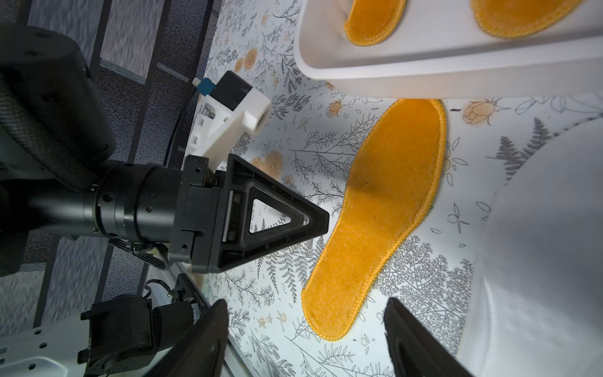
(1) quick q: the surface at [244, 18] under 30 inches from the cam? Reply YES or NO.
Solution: YES
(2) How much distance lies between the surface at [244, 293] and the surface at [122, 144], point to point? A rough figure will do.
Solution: 18 inches
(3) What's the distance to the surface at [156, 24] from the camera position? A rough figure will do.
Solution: 19 inches
